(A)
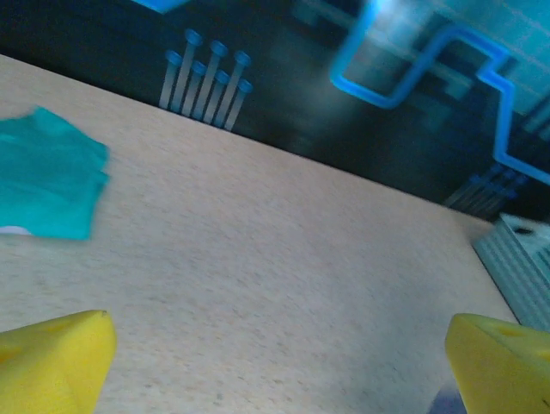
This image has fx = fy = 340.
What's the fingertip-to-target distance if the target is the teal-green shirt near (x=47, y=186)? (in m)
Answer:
0.314
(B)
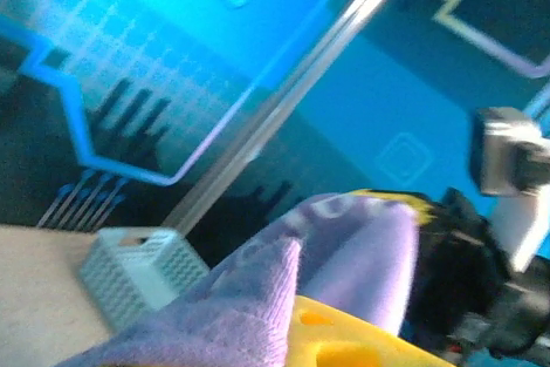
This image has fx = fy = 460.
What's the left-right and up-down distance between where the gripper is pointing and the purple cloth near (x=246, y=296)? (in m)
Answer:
left 0.004 / up 0.022
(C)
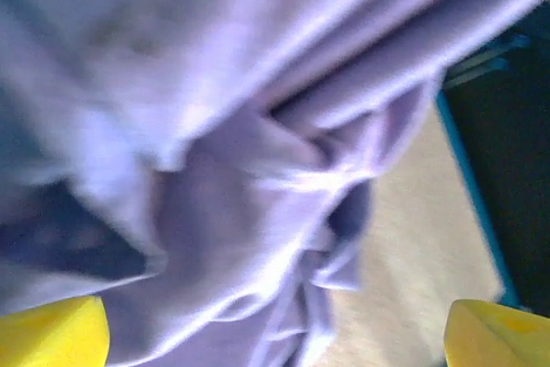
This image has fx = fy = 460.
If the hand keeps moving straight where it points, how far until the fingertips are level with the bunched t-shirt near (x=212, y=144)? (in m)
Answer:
0.058
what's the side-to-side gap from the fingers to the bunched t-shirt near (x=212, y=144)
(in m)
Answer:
left 0.020
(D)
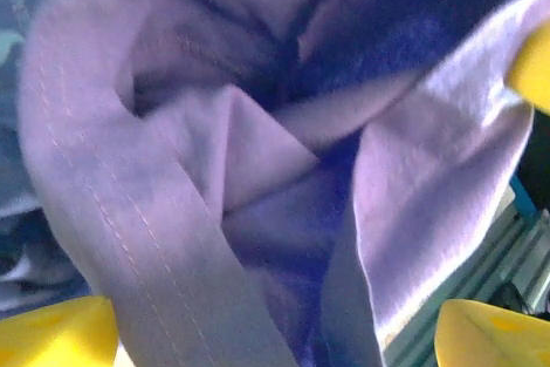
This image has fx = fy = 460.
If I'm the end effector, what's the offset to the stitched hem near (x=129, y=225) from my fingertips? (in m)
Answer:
left 0.029 / up 0.019 / forward 0.006
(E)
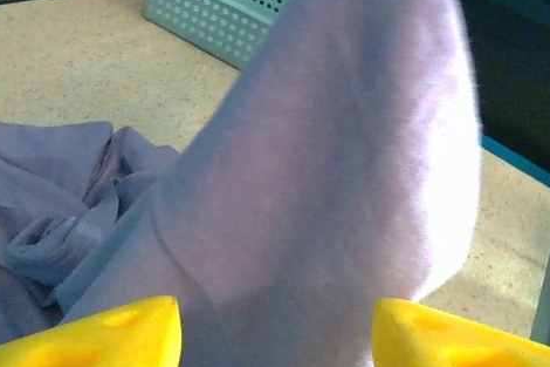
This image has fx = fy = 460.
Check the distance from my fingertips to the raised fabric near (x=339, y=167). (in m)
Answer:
0.035
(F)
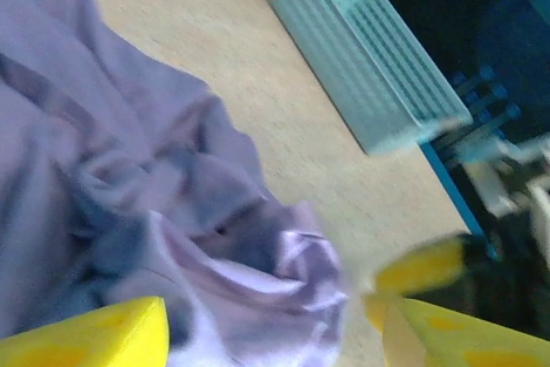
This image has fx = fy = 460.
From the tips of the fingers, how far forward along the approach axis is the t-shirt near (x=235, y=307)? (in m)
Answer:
0.102
